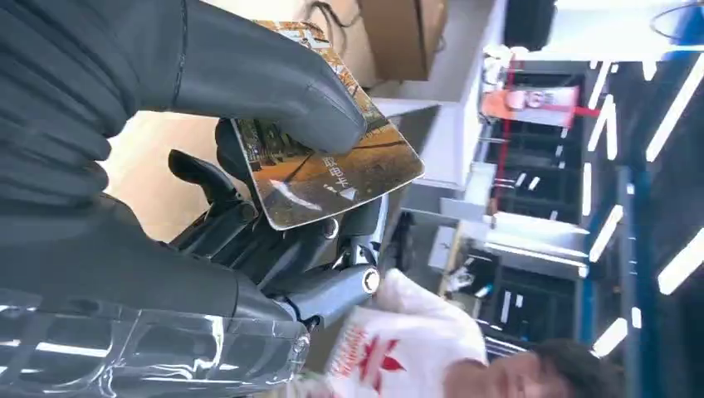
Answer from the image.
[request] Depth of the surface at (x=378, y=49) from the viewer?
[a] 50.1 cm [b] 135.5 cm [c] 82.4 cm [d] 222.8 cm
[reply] [c]
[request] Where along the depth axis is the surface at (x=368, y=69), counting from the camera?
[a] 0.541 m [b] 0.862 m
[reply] [b]
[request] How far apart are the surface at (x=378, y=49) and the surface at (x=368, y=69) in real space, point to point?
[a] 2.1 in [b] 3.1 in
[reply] [a]
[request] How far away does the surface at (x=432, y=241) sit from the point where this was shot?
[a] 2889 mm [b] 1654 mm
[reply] [a]
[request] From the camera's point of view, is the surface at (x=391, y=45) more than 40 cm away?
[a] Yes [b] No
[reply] [a]
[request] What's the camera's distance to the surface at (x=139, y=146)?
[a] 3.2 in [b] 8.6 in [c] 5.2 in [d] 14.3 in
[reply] [d]
